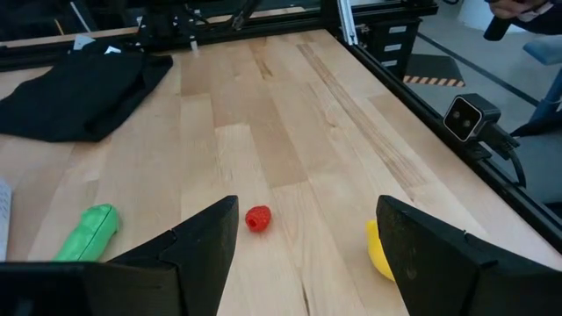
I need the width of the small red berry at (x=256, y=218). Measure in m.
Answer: ~0.024m.
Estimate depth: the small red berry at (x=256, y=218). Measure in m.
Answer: ~0.266m.
